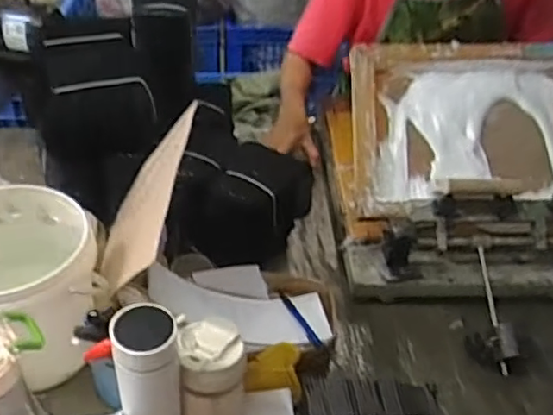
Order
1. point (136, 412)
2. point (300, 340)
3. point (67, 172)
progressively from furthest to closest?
1. point (67, 172)
2. point (300, 340)
3. point (136, 412)

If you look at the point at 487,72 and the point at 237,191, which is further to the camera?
the point at 487,72

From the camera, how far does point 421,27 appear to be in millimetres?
1210

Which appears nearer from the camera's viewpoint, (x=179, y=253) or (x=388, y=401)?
(x=388, y=401)

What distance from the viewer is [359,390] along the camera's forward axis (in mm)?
690

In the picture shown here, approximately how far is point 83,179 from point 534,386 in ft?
2.295

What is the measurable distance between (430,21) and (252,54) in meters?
1.267

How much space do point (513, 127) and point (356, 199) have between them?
276 mm

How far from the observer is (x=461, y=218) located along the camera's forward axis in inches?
35.32

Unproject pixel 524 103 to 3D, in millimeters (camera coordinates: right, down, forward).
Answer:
(365, -151, 969)

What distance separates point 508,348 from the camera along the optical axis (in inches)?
32.12

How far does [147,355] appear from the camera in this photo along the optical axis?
558mm

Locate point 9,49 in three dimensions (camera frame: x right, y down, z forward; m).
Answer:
(-0.495, -0.291, 1.128)

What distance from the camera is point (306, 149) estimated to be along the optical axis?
3.783 feet

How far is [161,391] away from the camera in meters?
0.608

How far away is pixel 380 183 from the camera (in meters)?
0.937

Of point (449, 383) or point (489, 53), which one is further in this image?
point (489, 53)

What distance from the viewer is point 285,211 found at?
957 millimetres

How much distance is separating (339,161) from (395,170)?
196 millimetres

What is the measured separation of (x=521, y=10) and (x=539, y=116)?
32.2 centimetres

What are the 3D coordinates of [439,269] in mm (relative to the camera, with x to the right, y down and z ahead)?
(239, 94, 921)

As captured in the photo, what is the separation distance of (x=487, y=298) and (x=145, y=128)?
0.540m

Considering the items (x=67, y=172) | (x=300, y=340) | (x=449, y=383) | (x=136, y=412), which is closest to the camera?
(x=136, y=412)
